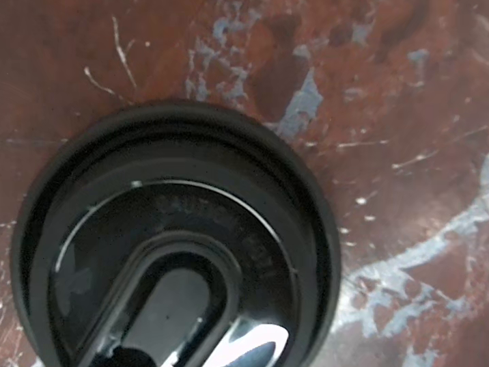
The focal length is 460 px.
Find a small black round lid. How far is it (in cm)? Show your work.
Position in the image: (176, 244)
Endpoints: (35, 350), (316, 183)
Size in pixels = sqrt((316 - 35)**2 + (350 - 183)**2) = 327 px
True size ~ 8.2 cm
Depth = focal length * true size / size in pixels = 460 * 8.2 / 327 = 11.5 cm
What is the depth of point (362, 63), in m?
0.12
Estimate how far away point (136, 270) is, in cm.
11.2
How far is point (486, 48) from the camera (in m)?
0.12
